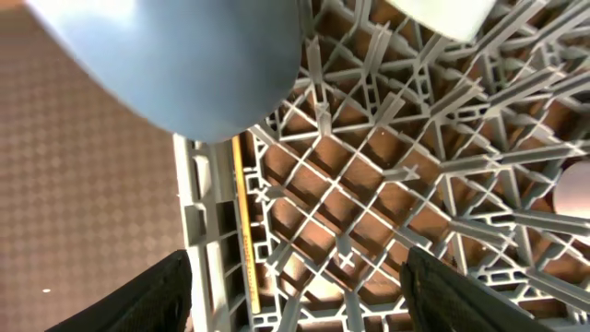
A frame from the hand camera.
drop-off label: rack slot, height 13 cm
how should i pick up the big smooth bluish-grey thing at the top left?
by its edge, gently

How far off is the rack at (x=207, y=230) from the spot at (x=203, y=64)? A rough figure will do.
About 152 mm, straight-line.

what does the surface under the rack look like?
brown with small dots

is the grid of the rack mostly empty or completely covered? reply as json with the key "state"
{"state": "mostly empty"}

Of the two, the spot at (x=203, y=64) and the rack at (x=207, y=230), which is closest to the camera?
Closer: the spot at (x=203, y=64)

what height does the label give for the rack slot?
the label gives a height of 13 cm.

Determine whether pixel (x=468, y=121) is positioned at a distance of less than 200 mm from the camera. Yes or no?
no

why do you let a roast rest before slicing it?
so it keeps its juices

